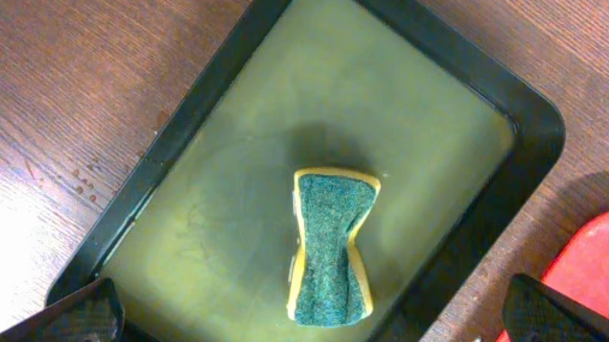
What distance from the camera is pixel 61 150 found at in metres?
0.254

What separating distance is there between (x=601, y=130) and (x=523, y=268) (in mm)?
107

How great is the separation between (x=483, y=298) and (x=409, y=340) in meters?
0.070

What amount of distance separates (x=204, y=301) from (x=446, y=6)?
0.820ft

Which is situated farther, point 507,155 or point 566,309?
point 507,155

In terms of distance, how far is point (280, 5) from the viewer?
0.236 m

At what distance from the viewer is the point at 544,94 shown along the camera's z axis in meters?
0.251

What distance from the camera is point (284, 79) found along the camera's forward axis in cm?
24.8

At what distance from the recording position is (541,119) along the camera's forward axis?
0.217 m

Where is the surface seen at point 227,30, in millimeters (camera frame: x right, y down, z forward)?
(-49, -90, 249)

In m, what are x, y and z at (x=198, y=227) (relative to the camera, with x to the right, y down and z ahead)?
(-0.068, 0.036, 0.256)

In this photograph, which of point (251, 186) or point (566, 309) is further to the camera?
point (251, 186)

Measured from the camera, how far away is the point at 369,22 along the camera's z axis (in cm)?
24.5

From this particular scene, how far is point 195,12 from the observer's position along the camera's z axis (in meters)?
0.249

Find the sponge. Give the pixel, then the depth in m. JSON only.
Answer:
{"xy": [334, 243], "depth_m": 0.227}

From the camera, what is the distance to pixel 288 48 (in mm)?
247

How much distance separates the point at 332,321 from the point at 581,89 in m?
0.222

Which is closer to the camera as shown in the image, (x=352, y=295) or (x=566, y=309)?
(x=566, y=309)
